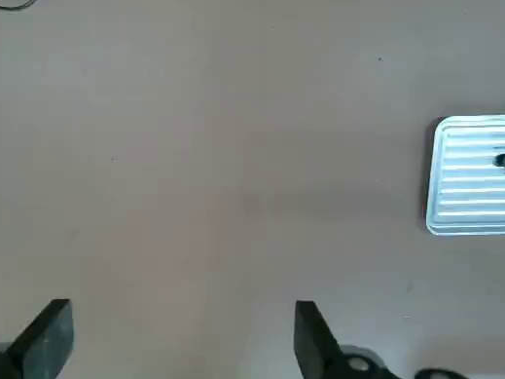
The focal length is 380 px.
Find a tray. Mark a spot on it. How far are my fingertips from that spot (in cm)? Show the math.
Where the fingertips would meet: at (186, 306), depth: about 15.6 cm
Tray: at (476, 189), depth: about 62.6 cm
Ahead = object depth - fingertip depth = 62.6 - 15.6 = 47.0 cm
Right of the fingertips: about 46.0 cm
Down from the fingertips: about -4.1 cm
Distance = sqrt(ahead^2 + right^2 + down^2) = sqrt(47.0^2 + 46.0^2 + (-4.1)^2) = 65.9 cm
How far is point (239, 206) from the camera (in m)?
0.640
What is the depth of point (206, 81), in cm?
59.7
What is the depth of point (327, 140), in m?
0.614
